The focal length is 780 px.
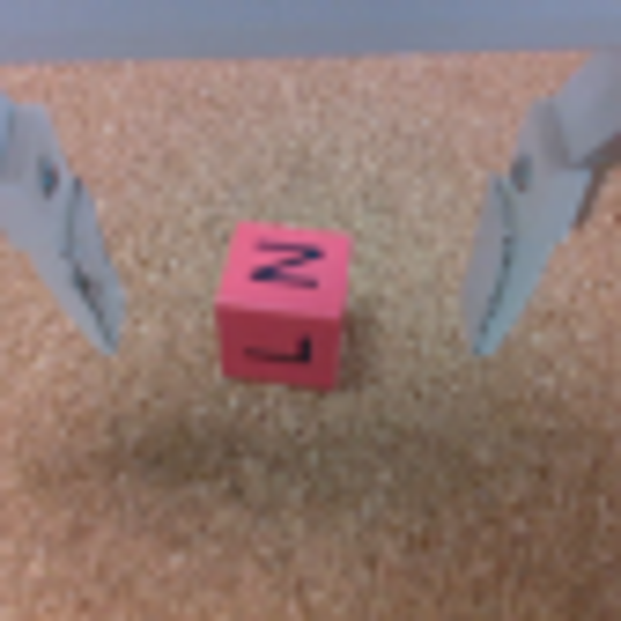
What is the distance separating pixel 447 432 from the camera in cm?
22.9

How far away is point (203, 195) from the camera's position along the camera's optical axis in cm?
29.3

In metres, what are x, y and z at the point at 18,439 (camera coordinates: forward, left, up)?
(0.220, 0.084, -0.036)

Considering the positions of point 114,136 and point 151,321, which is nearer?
point 151,321

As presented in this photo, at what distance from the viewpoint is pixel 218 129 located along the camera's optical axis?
1.048 feet

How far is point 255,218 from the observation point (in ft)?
0.94

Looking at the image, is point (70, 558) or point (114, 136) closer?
point (70, 558)

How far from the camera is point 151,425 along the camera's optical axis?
0.23 m

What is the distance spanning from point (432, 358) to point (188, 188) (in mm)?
116

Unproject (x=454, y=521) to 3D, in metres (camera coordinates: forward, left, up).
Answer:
(0.210, -0.037, -0.057)

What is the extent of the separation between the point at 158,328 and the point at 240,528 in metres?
0.07

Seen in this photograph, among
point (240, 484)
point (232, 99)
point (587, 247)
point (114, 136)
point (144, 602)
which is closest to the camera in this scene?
point (144, 602)

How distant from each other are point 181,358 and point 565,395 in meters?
0.12

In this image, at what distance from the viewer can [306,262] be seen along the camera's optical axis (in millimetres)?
224

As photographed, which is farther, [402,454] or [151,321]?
[151,321]

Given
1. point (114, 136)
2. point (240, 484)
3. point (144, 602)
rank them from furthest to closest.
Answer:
point (114, 136) → point (240, 484) → point (144, 602)

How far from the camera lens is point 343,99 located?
0.34 metres

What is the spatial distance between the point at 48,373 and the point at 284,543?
0.09 m

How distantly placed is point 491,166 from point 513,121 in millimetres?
33

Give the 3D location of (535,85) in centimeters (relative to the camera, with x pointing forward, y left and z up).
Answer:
(35.3, -9.8, 10.2)

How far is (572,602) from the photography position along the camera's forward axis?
197mm

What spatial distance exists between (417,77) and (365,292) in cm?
13.5

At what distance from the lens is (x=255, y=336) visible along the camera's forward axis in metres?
0.22
